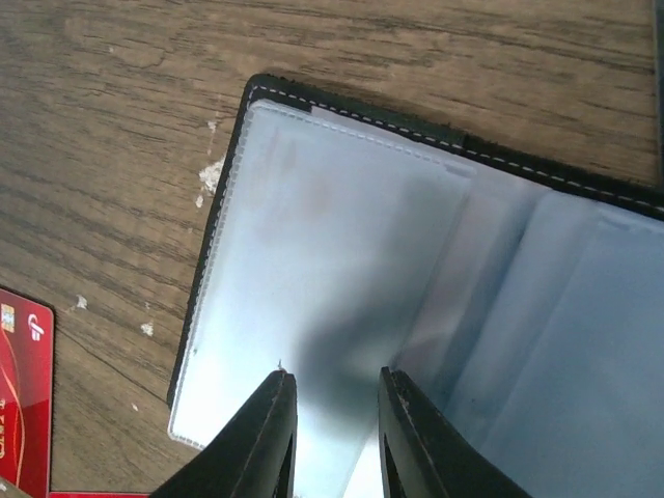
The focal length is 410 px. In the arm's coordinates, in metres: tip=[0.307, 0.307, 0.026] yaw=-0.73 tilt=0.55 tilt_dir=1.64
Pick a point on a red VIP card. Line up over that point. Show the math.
Red VIP card: pixel (26, 321)
Spot straight below the gripper: (340, 391)
Gap right in the picture: about -0.137 m
Gap up in the picture: about 0.001 m
Picture right, in the arm's axes = (cos(yaw), sin(yaw)) = (cos(-0.73), sin(-0.73)) = (0.745, -0.667)
Picture up, in the arm's axes = (-sin(yaw), cos(yaw)) = (0.667, 0.745)
Move = gap right * picture right + gap up * picture up = -0.137 * (0.745, -0.667) + 0.001 * (0.667, 0.745) = (-0.101, 0.092) m
Target = tip + move = (0.307, 0.307) + (-0.101, 0.092) = (0.206, 0.399) m
Distance to move = sqrt((-0.101)^2 + 0.092^2) = 0.137 m
Lined up already (within 0.02 m)? 0.137 >= 0.02, so no
